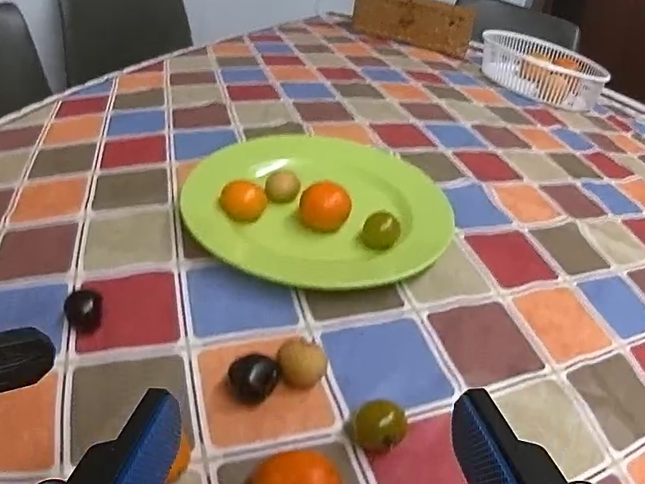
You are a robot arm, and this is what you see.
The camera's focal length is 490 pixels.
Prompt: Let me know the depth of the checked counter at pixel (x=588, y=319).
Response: 34.2 centimeters

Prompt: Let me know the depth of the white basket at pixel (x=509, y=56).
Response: 76.0 centimeters

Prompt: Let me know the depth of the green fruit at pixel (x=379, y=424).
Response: 23.3 centimeters

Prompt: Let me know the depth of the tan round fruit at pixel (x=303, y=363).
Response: 26.1 centimeters

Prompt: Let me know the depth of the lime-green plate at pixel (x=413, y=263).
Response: 34.0 centimeters

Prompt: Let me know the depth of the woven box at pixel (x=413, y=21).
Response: 92.5 centimeters

